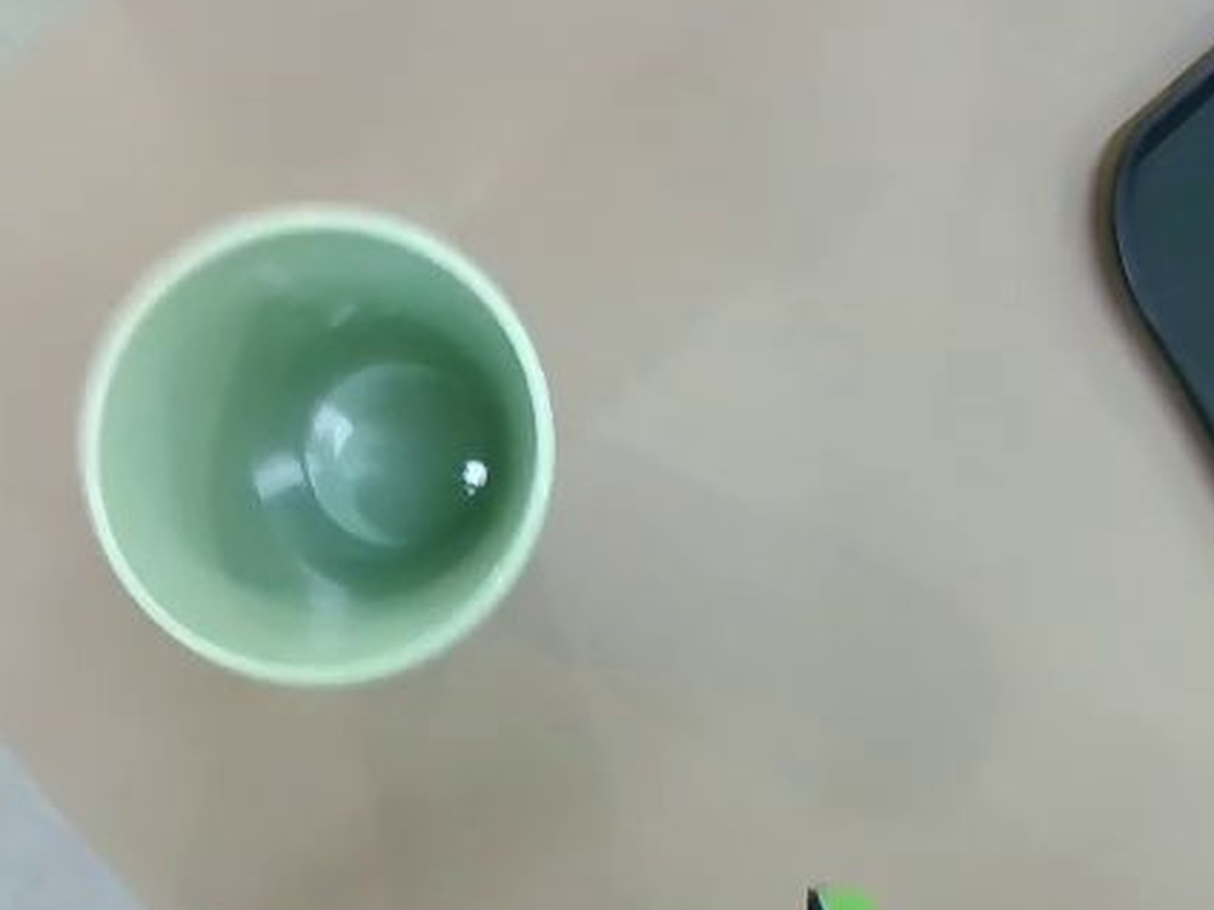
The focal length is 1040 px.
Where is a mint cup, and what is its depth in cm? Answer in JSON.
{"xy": [319, 447], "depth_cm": 33.8}
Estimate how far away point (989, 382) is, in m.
0.345
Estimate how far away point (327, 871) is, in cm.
35.8
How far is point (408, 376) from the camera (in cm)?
33.6
